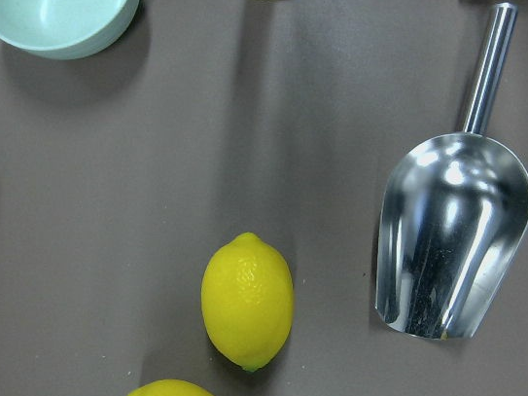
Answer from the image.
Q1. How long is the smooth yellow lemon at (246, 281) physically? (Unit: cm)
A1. 9.2 centimeters

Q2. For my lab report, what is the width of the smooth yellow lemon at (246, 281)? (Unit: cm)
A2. 6.1 centimeters

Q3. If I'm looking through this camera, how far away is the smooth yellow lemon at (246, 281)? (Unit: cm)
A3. 29.0 centimeters

